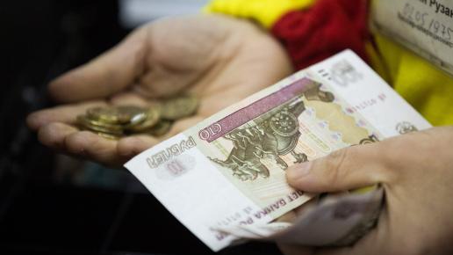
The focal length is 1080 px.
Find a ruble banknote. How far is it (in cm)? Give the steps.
Location: (269, 142)
Opposite edges: (167, 206), (404, 100)
Apparent size = √((404 - 167)² + (206 - 100)²) = 260 px
Actual size ≈ 13.6 cm
Distance = focal length × actual size / apparent size = 1080 × 13.6 / 260 = 56.5 cm
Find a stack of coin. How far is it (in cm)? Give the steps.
Location: (138, 117)
Opposite edges: (78, 126), (197, 108)
Apparent size = √((197 - 78)² + (126 - 108)²) = 120 px
Actual size ≈ 6.9 cm
Distance = focal length × actual size / apparent size = 1080 × 6.9 / 120 = 62.1 cm
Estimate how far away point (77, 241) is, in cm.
67.3
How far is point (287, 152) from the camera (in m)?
0.566
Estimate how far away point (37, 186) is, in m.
0.679
